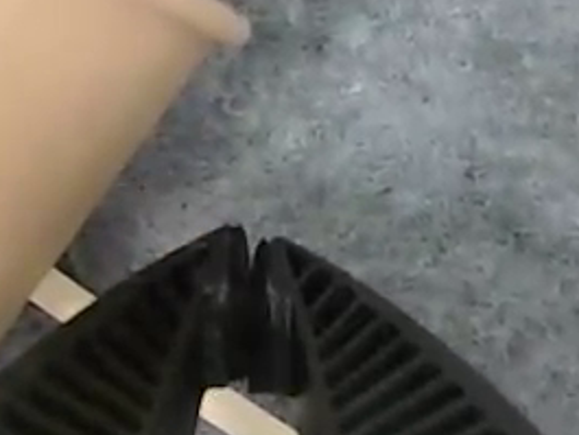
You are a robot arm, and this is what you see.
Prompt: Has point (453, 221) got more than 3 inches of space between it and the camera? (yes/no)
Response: Yes

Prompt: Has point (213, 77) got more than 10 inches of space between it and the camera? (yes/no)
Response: No

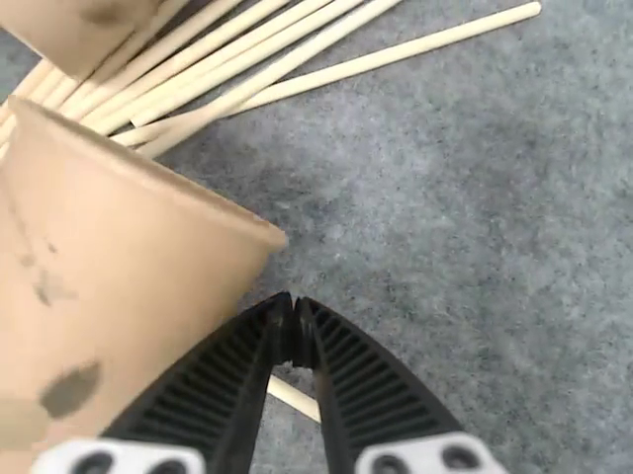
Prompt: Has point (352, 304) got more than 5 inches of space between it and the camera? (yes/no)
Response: Yes

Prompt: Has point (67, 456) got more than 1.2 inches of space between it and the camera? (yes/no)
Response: Yes

